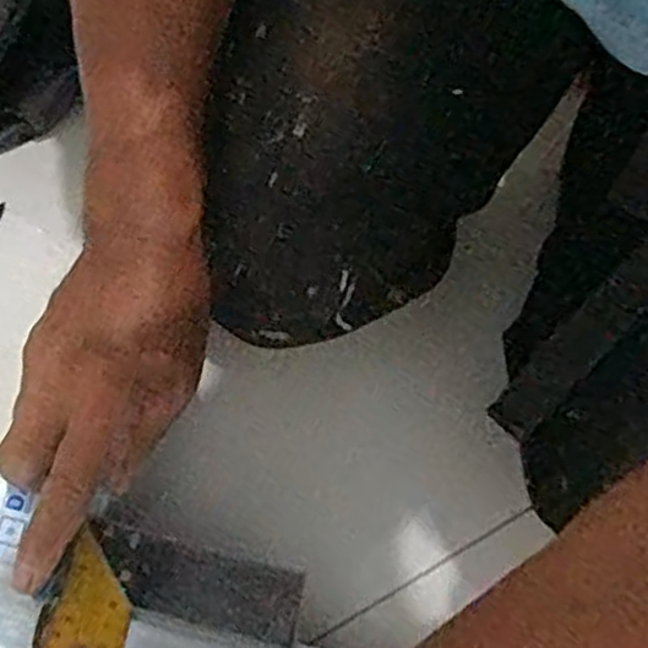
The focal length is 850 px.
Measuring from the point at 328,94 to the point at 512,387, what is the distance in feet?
0.614

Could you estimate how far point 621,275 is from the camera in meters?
0.453

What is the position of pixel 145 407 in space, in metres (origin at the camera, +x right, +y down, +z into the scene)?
(-0.085, 0.039, 0.401)

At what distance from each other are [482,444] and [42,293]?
0.988ft

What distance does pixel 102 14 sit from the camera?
37.0 cm

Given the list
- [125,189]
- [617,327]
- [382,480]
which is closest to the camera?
[125,189]

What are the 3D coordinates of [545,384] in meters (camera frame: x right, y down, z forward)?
(0.114, 0.029, 0.476)

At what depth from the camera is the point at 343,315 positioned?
499 millimetres

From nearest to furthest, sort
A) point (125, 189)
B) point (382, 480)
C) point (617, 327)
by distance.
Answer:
1. point (125, 189)
2. point (617, 327)
3. point (382, 480)

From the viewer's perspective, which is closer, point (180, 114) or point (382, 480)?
point (180, 114)

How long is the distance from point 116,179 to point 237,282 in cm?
9.5

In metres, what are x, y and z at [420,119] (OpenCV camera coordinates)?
(0.050, -0.109, 0.454)

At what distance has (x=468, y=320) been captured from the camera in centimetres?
57.2

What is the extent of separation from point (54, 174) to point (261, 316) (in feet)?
0.673

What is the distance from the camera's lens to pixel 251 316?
0.468 metres

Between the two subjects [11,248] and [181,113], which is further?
[11,248]

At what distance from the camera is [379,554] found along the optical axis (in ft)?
1.725

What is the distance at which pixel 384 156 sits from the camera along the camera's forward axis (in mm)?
459

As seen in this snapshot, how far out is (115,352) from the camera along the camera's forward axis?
0.388 m

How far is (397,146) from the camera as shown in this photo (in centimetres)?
45.9

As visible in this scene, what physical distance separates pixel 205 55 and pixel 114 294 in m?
0.124

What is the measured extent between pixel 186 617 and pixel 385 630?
0.397 feet
